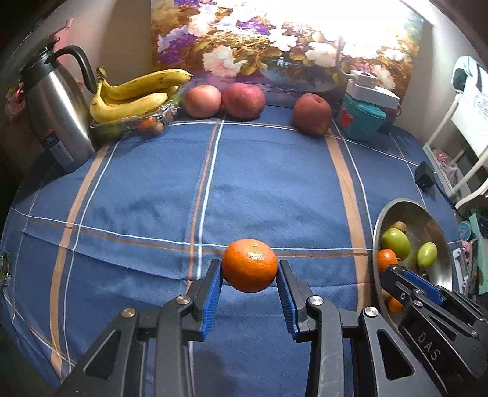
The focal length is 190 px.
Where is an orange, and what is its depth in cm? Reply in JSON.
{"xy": [249, 264], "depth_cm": 10.3}
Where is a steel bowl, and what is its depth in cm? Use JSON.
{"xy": [393, 214], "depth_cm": 22.8}
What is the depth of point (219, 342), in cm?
16.1
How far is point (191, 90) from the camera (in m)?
0.28
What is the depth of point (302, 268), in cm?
20.3
